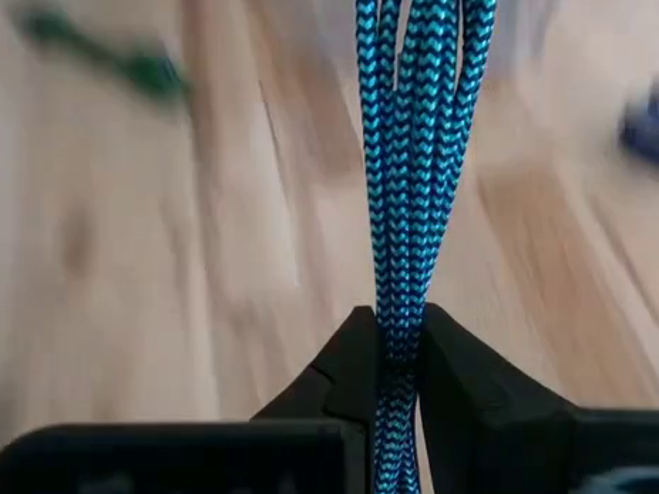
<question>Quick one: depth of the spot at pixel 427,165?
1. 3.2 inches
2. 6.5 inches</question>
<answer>1. 3.2 inches</answer>
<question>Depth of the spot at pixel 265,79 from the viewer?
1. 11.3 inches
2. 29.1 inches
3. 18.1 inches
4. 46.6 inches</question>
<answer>1. 11.3 inches</answer>
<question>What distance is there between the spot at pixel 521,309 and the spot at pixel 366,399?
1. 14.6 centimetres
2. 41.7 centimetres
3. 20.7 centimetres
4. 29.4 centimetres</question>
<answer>1. 14.6 centimetres</answer>
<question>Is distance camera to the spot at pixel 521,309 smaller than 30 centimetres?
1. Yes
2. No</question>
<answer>1. Yes</answer>
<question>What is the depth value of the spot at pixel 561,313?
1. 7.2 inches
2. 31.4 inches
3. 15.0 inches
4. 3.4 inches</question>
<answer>1. 7.2 inches</answer>
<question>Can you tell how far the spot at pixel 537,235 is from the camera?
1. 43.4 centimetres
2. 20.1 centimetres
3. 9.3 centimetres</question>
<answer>2. 20.1 centimetres</answer>
